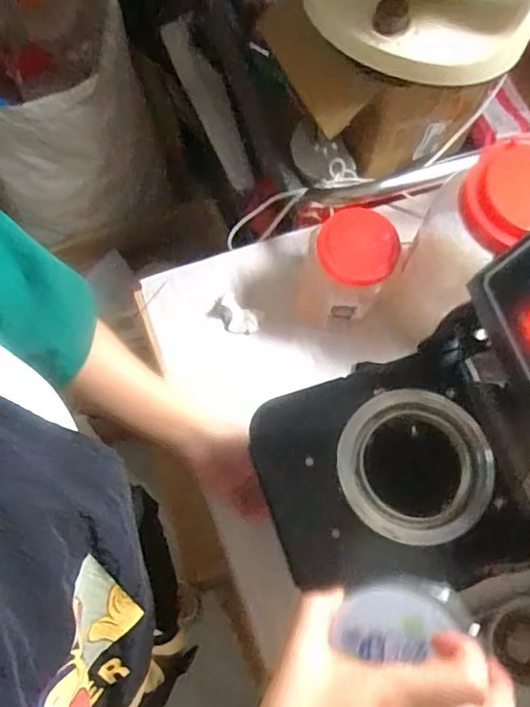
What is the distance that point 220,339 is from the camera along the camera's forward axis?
2.372 feet

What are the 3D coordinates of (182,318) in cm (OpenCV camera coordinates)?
(-10.3, -4.2, 72.6)

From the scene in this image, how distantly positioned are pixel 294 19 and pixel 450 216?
0.344 m

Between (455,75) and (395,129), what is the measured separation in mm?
139

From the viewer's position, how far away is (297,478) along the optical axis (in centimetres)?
49.7

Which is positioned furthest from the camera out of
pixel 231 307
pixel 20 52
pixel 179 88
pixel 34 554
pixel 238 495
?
pixel 179 88

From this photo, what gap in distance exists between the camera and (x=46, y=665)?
0.871ft

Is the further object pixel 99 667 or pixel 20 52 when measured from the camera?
pixel 20 52

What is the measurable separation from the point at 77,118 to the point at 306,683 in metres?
0.851

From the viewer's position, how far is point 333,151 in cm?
79.3

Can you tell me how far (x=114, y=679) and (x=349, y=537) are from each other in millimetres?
214

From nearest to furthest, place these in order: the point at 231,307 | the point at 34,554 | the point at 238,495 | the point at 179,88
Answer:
the point at 34,554
the point at 238,495
the point at 231,307
the point at 179,88

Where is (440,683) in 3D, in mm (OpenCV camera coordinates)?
(85, 160, 272)

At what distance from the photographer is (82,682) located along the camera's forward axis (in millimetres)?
300

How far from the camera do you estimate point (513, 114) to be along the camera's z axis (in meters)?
0.831

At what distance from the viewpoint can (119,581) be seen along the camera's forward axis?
337 mm

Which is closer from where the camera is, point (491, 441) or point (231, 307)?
point (491, 441)

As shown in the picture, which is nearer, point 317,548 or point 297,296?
point 317,548

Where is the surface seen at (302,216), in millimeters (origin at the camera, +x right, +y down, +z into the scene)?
(47, -175, 781)

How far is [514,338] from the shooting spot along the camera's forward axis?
0.403 metres

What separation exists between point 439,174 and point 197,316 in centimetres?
31.9

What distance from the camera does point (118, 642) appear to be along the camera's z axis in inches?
14.00

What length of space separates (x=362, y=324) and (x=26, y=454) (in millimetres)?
499
